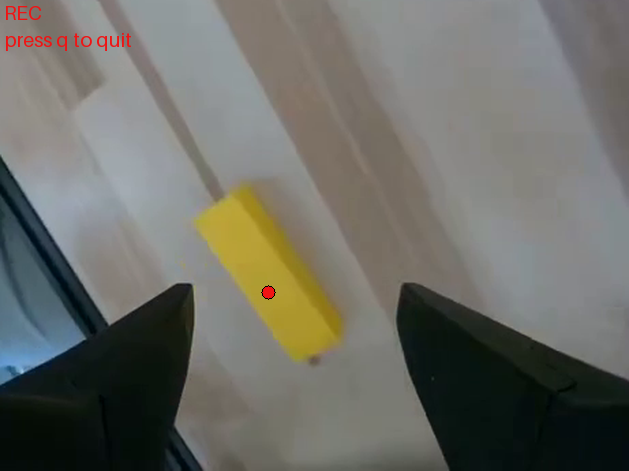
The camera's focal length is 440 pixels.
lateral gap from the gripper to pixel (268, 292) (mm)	6 left
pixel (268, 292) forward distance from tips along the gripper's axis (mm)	60
